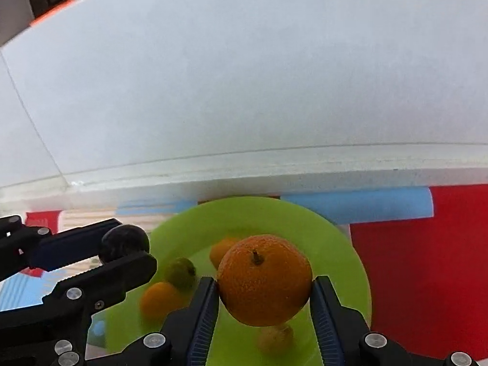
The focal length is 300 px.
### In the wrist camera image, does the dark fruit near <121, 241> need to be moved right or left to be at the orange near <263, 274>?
right

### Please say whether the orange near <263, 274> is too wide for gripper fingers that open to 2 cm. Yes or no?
Yes

